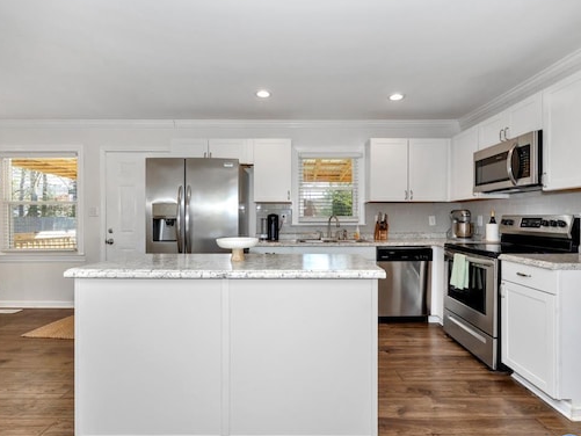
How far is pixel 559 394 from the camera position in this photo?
2.01 m

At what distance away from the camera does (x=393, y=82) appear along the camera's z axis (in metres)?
3.23

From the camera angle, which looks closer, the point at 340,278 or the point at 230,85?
the point at 340,278

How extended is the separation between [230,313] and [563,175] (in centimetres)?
233

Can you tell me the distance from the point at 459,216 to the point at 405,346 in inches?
70.7

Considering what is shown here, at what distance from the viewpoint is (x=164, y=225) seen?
3.73 meters

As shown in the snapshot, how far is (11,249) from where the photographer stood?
15.3 ft

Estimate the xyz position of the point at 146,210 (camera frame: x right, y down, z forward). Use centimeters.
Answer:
(-144, -7, 373)

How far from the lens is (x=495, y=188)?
123 inches

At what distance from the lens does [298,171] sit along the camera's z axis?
458cm

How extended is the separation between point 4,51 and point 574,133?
13.0 ft

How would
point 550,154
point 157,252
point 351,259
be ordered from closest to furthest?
point 351,259 < point 550,154 < point 157,252

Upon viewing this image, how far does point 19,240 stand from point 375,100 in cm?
464

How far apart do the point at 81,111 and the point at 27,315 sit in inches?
95.0

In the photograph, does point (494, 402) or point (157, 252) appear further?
point (157, 252)

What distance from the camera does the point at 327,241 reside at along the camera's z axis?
4063 millimetres

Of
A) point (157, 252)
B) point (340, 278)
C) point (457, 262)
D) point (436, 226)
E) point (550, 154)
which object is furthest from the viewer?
point (436, 226)

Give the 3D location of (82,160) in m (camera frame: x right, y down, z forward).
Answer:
(-2.55, -0.70, 4.62)

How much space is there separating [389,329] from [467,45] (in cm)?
262

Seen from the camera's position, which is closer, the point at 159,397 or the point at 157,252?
the point at 159,397

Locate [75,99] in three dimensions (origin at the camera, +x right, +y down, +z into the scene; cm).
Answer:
(-214, -118, 378)

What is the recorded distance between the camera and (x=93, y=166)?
15.2 ft

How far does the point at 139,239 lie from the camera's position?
457 centimetres
